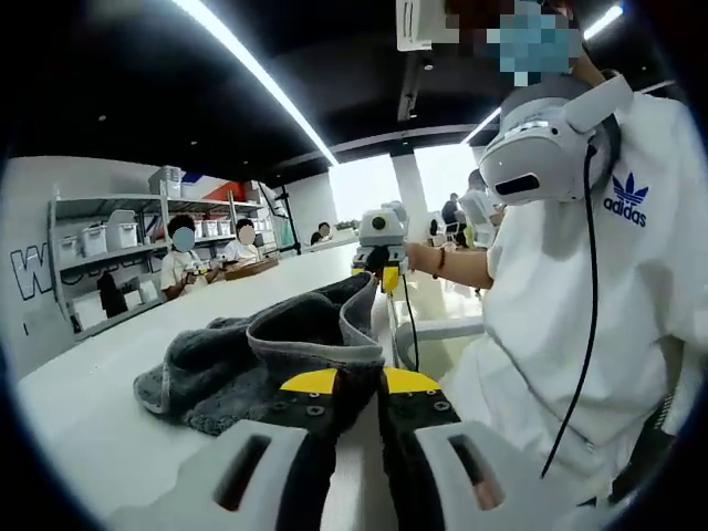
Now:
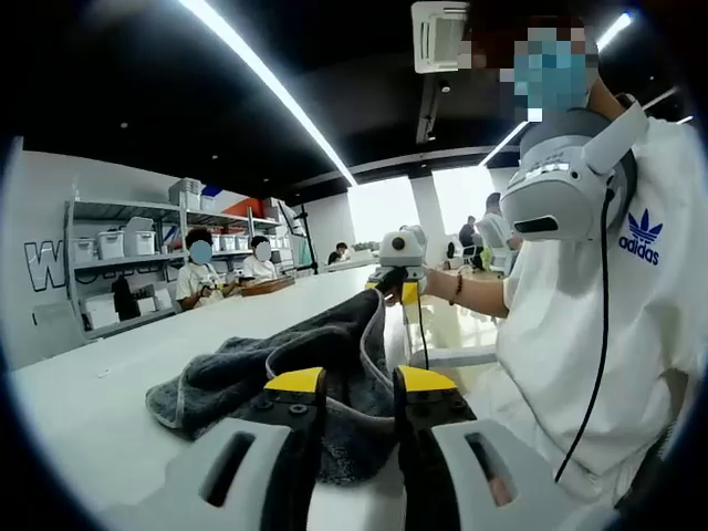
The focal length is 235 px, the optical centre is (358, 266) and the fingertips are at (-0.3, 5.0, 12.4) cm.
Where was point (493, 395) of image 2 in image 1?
[482, 364]
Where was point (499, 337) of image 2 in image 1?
[485, 306]
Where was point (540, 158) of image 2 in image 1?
[519, 118]
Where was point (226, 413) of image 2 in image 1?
[212, 394]
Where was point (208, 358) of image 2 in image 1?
[192, 336]
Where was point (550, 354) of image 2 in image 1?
[538, 318]
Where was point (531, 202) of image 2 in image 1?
[511, 161]
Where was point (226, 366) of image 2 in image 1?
[210, 343]
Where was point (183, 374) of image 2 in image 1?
[167, 354]
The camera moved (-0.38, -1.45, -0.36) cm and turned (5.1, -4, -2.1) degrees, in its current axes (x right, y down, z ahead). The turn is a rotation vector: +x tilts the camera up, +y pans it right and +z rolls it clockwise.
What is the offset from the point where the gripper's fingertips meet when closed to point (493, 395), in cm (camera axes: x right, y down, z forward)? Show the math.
Match in image 1: (482, 364)
Lens distortion: too large to triangulate
Depth ≈ 22.6 cm
Right of the camera ≈ 17.2 cm
Down from the camera ≈ 16.4 cm
From the fingertips = (right, down, depth) − fingertips = (17.2, 16.4, 22.6) − (-0.3, 5.0, 12.4) = (17.5, 11.4, 10.2) cm
Would the fingertips close on that exact spot? no
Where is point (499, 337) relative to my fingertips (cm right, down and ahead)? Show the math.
Match in image 1: (485, 306)
Lens distortion: too large to triangulate
Depth ≈ 28.1 cm
Right of the camera ≈ 20.3 cm
Down from the camera ≈ 10.3 cm
From the fingertips = (right, down, depth) − fingertips = (20.3, 10.3, 28.1) − (-0.3, 5.0, 12.4) = (20.6, 5.3, 15.7) cm
Would the fingertips close on that exact spot? no
